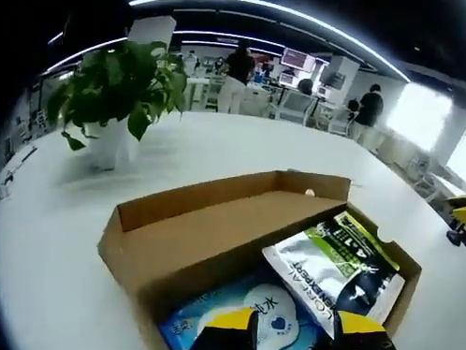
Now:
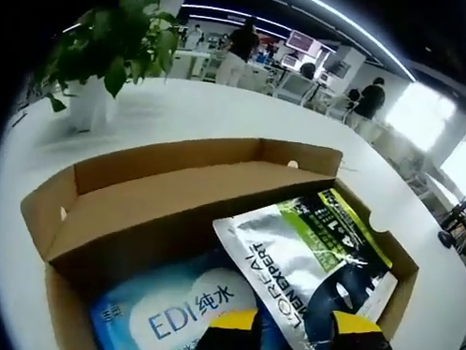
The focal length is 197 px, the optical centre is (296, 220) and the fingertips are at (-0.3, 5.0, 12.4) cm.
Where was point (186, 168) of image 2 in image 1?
[217, 204]
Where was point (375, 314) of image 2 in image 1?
[386, 309]
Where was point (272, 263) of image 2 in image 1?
[307, 275]
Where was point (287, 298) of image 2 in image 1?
[320, 299]
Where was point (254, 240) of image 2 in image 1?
[292, 260]
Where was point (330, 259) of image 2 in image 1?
[349, 268]
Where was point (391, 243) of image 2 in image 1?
[397, 251]
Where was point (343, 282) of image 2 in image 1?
[361, 284]
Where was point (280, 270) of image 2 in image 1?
[313, 280]
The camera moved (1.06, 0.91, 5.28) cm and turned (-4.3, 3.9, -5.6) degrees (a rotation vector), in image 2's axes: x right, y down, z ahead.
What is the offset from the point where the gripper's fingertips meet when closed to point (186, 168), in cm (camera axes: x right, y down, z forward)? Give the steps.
Match in image 1: (217, 204)
Lens distortion: too large to triangulate
Depth ~ 23.0 cm
Right of the camera ~ -14.8 cm
Down from the camera ~ -7.0 cm
From the fingertips = (right, down, depth) - fingertips = (-14.8, -7.0, 23.0) - (-0.3, 5.0, 12.4) = (-14.5, -12.0, 10.6) cm
Between the fingers? no
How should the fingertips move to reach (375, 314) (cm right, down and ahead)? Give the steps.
Match in image 1: (386, 309)
Lens distortion: too large to triangulate
Depth ~ 15.0 cm
Right of the camera ~ 7.0 cm
Down from the camera ~ 8.3 cm
From the fingertips = (right, down, depth) - fingertips = (7.0, 8.3, 15.0) - (-0.3, 5.0, 12.4) = (7.3, 3.3, 2.6) cm
Between the fingers? no
